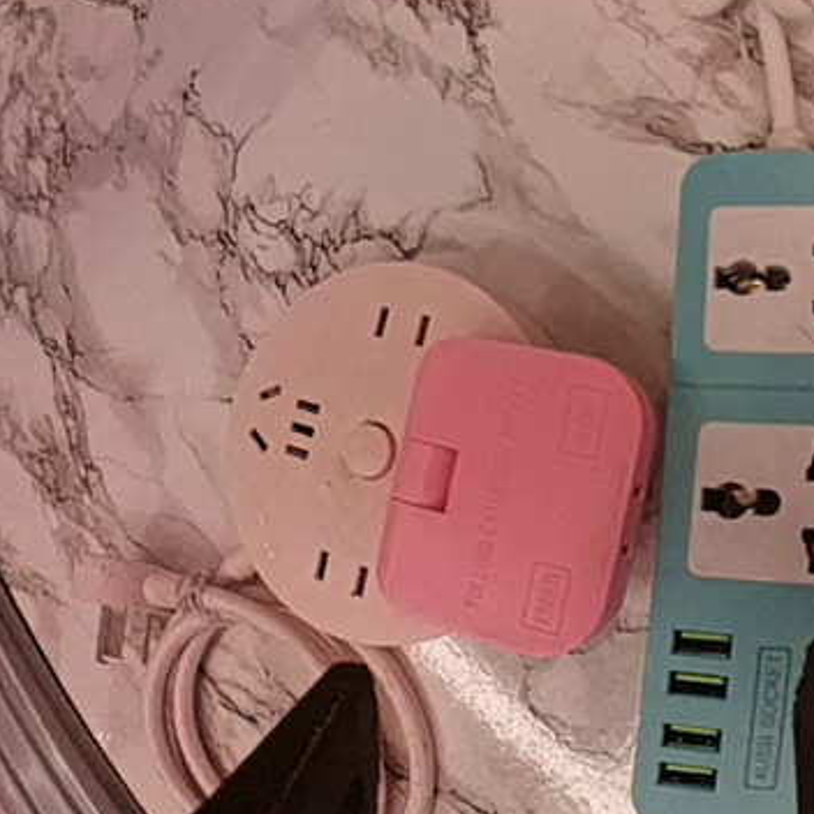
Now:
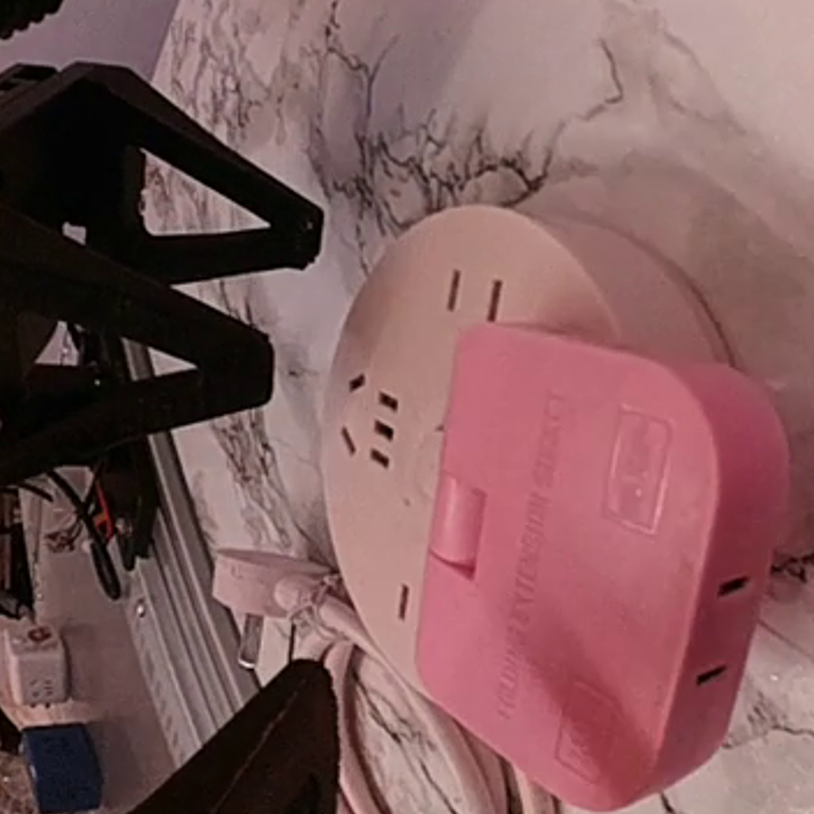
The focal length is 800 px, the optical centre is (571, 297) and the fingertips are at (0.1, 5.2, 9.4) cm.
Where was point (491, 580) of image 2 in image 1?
[462, 509]
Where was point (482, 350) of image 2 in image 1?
[450, 354]
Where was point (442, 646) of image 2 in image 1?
[413, 566]
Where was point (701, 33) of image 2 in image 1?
[559, 163]
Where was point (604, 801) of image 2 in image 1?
[563, 645]
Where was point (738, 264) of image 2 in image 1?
[582, 319]
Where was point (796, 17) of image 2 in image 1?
[631, 162]
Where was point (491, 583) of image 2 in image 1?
[462, 512]
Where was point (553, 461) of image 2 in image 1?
[517, 423]
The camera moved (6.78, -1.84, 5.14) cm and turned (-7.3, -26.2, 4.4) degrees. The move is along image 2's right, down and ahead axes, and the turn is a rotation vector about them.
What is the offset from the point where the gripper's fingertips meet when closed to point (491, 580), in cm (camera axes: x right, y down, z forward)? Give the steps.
Match in image 1: (462, 509)
Lens distortion: small
Without the rotation = (462, 509) rotated by (7.3, 26.2, -4.4) degrees = (849, 402)
Disparity in x = 849 − 491 = 358 px
Pixels from centre = 849 − 571 = 278 px
Depth = (focal length × move right − pixels from centre × move ahead) ÷ disparity = (800 × 6.78 − 278 × 5.14) ÷ 358 = (5424 − 1428.92) ÷ 358 = 3995.08 ÷ 358 = 11.2 cm
Right of the camera ≈ -1.1 cm
Down from the camera ≈ 4.1 cm
Offset = (right, down, depth) − fingertips = (-1.1, 4.1, 11.2) − (0.1, 5.2, 9.4) = (-1.2, -1.1, 1.8) cm
Between the fingers? no
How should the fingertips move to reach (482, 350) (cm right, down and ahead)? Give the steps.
Match in image 1: (450, 354)
Lens distortion: small
Without the rotation = (450, 354) rotated by (7.3, 26.2, -4.4) degrees = (826, 245)
Disparity in x = 826 − 482 = 344 px
Pixels from centre = 826 − 571 = 255 px
Depth = (focal length × move right − pixels from centre × move ahead) ÷ disparity = (800 × 6.78 − 255 × 5.14) ÷ 344 = (5424 − 1310.7) ÷ 344 = 4113.3 ÷ 344 = 12.0 cm
Right of the camera = (x − centre x) × depth ÷ focal length = (482 − 571) × 12.0 ÷ 800 = -1.3 cm
Down from the camera = (y − centre y) × depth ÷ focal length = (350 − 297) × 12.0 ÷ 800 = 0.8 cm
Offset = (right, down, depth) − fingertips = (-1.3, 0.8, 12.0) − (0.1, 5.2, 9.4) = (-1.4, -4.4, 2.6) cm
Between the fingers? no
